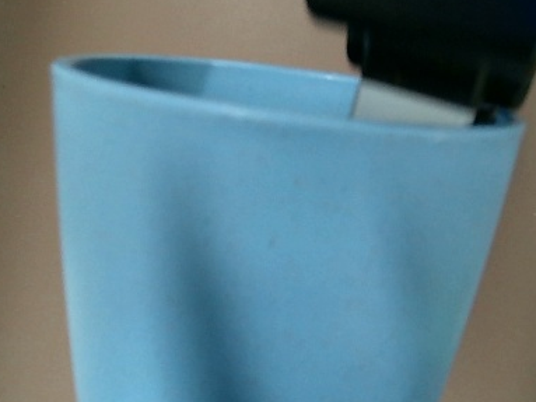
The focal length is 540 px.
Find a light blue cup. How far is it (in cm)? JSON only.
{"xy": [276, 252], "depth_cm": 7.1}
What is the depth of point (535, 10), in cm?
7.6
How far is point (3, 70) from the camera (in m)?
0.610
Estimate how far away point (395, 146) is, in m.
0.067
